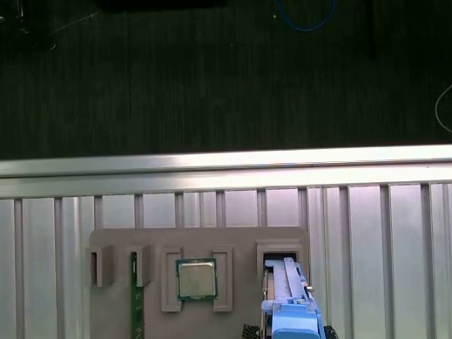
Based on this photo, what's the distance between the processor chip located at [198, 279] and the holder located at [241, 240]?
My estimate is 52 mm.
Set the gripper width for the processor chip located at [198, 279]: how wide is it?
Just about 37 mm.
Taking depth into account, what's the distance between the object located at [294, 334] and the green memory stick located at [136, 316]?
Just about 229 mm.
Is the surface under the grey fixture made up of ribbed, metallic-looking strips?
Yes, it has metallic-looking strips with grooves between them.
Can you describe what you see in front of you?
I see a ribbed silver metal surface with a grey fixture on it, holding a square chip, a narrow green circuit board and a light blue mechanical part. Beyond the metal edge is a dark floor area with a few thin cables or wires.
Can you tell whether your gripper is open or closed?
No, it isn't clear from this view.
